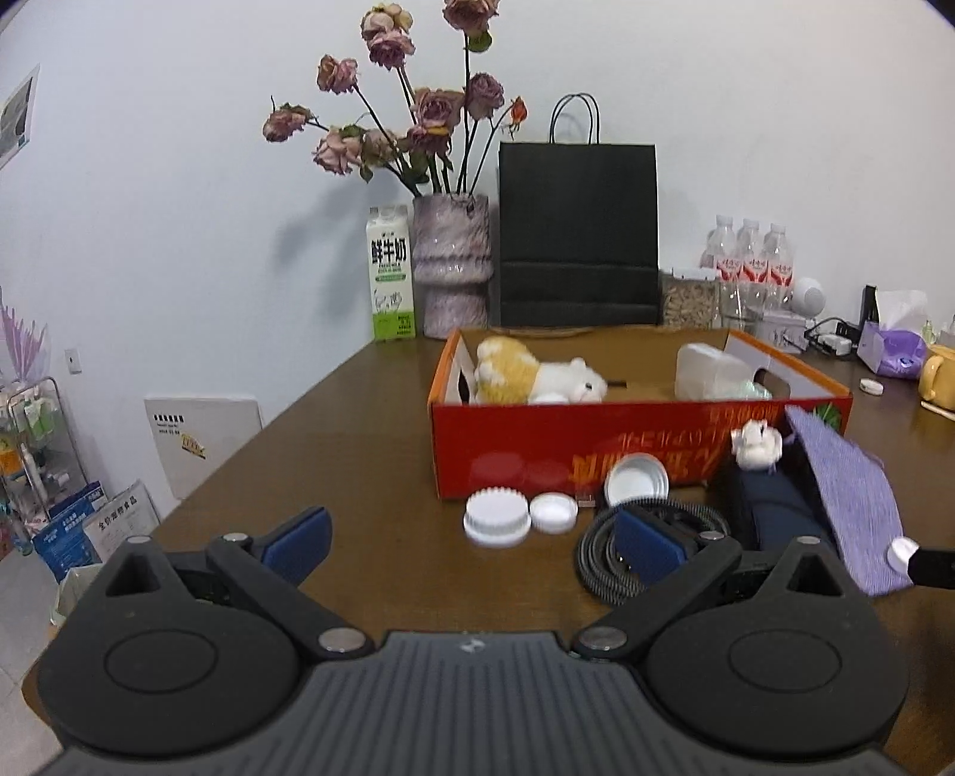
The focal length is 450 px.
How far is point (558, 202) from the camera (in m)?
0.647
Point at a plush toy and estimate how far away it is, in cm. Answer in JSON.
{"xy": [538, 376], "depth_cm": 40.0}
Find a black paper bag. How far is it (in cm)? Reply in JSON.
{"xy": [578, 233], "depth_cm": 65.8}
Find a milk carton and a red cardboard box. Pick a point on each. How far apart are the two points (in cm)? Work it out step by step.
Milk carton: at (391, 274), depth ≈ 73.1 cm
Red cardboard box: at (597, 442), depth ≈ 27.6 cm
Difference in the image plane ≈ 32.4 cm
Depth difference = 73.1 − 27.6 = 45.5 cm
Distance = √(difference in the image plane² + depth difference²) = √(32.4² + 45.5²) = 55.9 cm
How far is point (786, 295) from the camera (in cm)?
68.5
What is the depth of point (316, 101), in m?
0.715
